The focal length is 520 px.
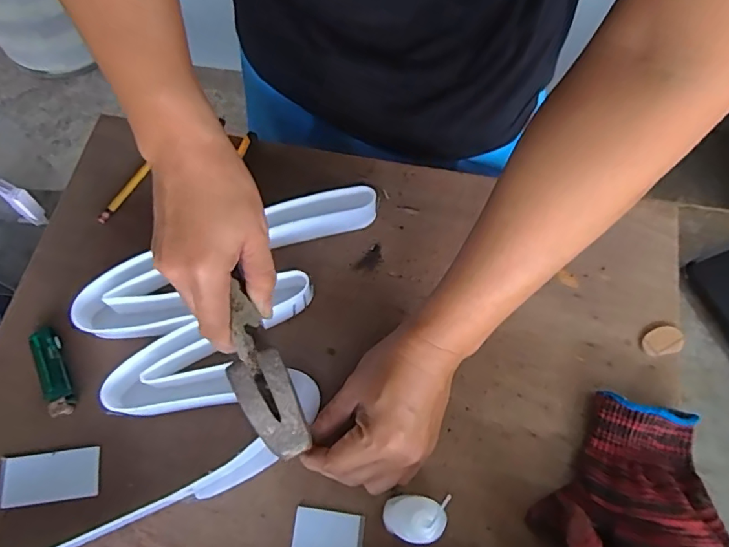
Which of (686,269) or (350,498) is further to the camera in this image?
(686,269)

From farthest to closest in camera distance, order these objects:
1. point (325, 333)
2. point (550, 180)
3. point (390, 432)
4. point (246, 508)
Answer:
point (325, 333) → point (246, 508) → point (390, 432) → point (550, 180)

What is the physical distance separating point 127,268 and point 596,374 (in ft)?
1.36

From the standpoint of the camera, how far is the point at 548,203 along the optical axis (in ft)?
1.08

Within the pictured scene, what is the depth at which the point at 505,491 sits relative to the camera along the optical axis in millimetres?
417

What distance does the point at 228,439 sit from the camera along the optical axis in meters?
0.44

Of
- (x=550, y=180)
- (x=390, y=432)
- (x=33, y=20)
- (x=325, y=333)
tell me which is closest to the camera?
(x=550, y=180)

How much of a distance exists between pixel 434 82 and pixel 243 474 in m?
0.38

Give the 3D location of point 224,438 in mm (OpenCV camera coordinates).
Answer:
(-120, 141, 437)

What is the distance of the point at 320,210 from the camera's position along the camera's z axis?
469 millimetres

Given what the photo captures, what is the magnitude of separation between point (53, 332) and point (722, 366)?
595mm

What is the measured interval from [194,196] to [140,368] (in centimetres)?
16.7

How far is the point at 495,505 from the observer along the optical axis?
1.354 feet

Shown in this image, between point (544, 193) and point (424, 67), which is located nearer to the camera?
point (544, 193)

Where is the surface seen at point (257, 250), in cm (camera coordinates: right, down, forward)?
(-7.7, -1.7, 36.5)

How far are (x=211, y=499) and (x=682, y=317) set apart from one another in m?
0.43

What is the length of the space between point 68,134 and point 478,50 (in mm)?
1405

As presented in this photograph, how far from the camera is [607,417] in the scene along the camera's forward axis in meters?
0.42

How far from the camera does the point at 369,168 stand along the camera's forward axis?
0.53m

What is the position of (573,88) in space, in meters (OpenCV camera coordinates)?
(0.130, -0.116, 0.330)

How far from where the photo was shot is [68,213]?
0.50m

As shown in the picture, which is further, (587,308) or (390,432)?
(587,308)

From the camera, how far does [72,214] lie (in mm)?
500
